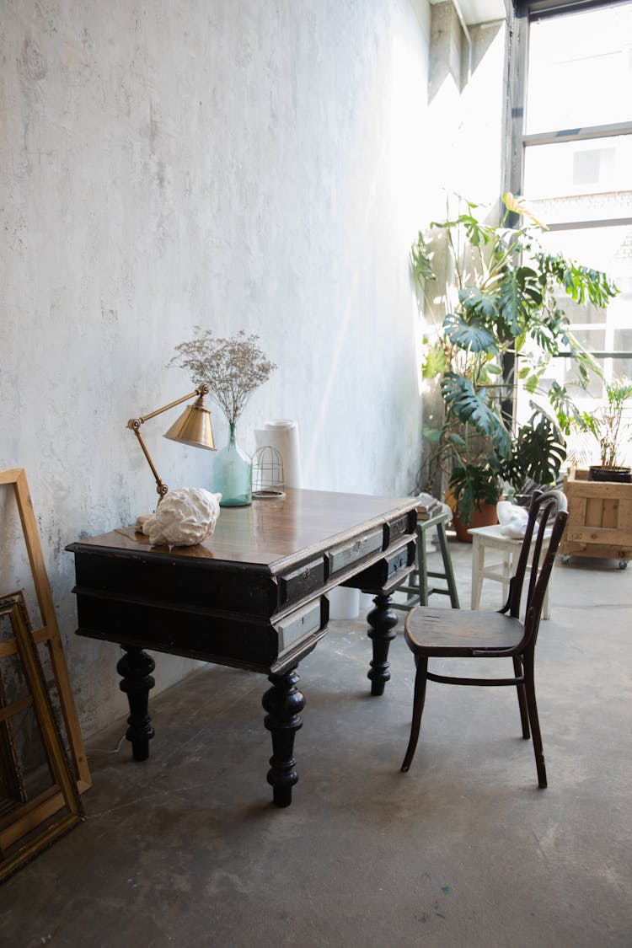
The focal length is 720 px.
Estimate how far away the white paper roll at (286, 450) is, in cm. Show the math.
Edges: (281, 420), (285, 488)
True size: about 28.5 cm
Size in the image = sqrt((285 - 281)^2 + (488 - 420)^2) = 68 px
Depth = focal length * true size / size in the image = 720 * 28.5 / 68 = 301.8 cm
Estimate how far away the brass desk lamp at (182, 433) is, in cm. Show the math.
Edges: (126, 427), (208, 388)
True size: about 28.4 cm
Size in the image = sqrt((208 - 126)^2 + (427 - 388)^2) = 91 px
Depth = focal length * true size / size in the image = 720 * 28.4 / 91 = 224.7 cm
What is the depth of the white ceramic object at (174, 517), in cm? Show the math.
Edges: (138, 518), (218, 518)
True size: about 21.4 cm
Size in the image = 218 - 138 = 80 px
Depth = focal length * true size / size in the image = 720 * 21.4 / 80 = 192.6 cm
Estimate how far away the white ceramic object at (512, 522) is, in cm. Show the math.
Edges: (510, 501), (511, 538)
True size: about 19.1 cm
Size in the image = sqrt((511 - 510)^2 + (538 - 501)^2) = 37 px
Depth = focal length * true size / size in the image = 720 * 19.1 / 37 = 371.7 cm
